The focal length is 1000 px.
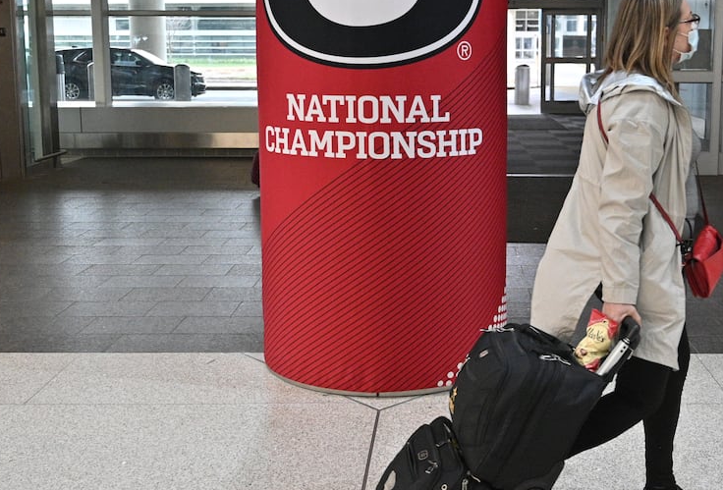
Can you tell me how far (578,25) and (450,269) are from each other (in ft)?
56.4

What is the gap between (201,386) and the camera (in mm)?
4523

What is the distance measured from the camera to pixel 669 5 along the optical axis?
2.73 metres

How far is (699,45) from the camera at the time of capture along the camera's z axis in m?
11.3

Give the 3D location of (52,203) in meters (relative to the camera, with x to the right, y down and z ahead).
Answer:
(-2.89, -0.40, 9.74)

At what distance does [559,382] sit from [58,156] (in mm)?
11012

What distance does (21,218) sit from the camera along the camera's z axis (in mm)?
8954

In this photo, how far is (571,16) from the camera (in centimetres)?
1979

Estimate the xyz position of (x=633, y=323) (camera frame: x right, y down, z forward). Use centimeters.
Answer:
(74, 22, 269)

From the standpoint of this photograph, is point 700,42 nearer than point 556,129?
Yes

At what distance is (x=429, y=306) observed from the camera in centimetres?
415

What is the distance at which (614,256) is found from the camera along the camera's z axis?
8.78 feet

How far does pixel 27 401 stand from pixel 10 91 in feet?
26.0

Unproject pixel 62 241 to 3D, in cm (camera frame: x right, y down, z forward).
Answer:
(-227, -4, 792)

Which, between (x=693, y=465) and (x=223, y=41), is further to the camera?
(x=223, y=41)

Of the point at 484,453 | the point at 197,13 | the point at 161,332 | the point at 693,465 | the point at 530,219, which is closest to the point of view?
the point at 484,453

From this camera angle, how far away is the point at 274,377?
4613mm

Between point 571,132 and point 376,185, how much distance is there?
1293 cm

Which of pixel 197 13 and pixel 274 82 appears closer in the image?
pixel 274 82

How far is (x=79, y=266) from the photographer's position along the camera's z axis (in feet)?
23.1

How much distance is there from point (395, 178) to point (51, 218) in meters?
5.65

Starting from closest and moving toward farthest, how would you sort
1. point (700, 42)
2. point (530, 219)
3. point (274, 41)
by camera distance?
point (274, 41) → point (530, 219) → point (700, 42)

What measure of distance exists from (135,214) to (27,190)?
2.03 meters
